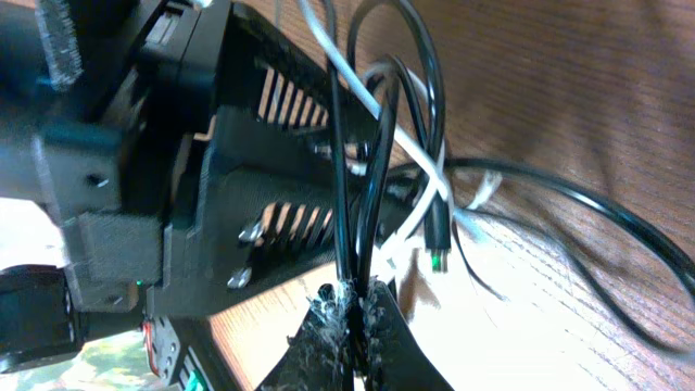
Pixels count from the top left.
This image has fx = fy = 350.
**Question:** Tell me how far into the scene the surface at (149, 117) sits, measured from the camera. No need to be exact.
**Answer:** 10 cm.

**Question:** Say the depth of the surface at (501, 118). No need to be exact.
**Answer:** 17 cm.

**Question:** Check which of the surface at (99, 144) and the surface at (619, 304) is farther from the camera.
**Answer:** The surface at (619, 304).

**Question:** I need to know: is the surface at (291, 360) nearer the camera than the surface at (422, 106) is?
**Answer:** Yes.

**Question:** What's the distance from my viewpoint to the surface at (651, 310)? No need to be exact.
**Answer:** 13 cm.

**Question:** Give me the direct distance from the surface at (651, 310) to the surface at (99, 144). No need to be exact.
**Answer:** 18 cm.

